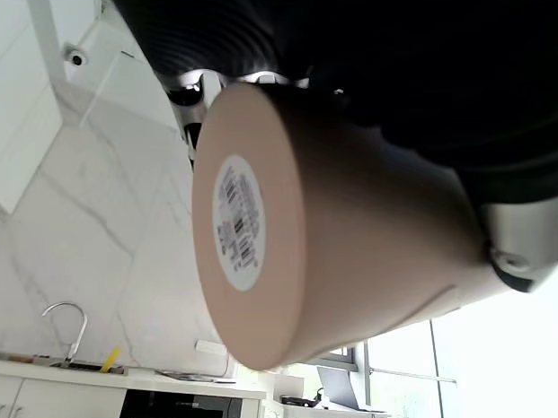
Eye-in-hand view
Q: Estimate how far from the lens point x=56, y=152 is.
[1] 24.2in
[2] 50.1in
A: [2] 50.1in
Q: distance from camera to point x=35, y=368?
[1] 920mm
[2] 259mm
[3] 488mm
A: [1] 920mm
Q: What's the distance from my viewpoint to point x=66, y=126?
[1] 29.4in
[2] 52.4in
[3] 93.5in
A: [2] 52.4in
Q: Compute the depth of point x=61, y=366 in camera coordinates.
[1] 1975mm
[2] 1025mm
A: [2] 1025mm
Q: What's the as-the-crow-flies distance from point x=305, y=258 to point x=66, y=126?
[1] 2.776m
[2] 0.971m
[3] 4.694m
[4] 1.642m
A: [4] 1.642m
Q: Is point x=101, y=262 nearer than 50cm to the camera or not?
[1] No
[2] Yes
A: [1] No
